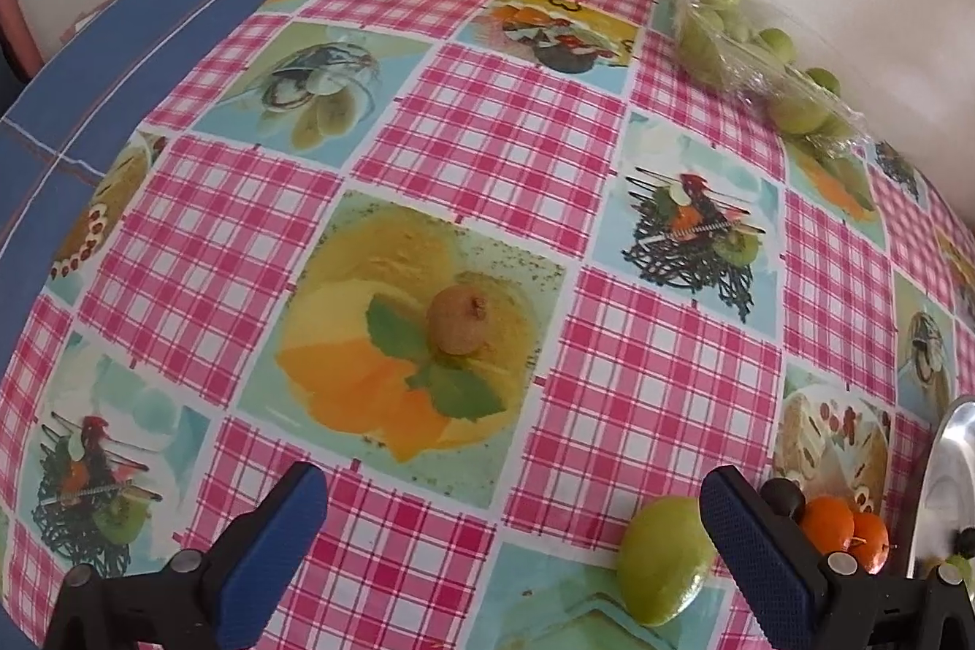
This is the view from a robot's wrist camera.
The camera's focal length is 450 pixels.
I need the actual distance from the glossy checked tablecloth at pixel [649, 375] to the smooth green mango at pixel [664, 559], not the on-screen one. Give it in centimeters. Digits only.
8.3
I'd like to know the width of the small brown fruit. Give it in centimeters. Digits only.
2.3
The glossy checked tablecloth and the smooth green mango: which is further from the camera?
glossy checked tablecloth
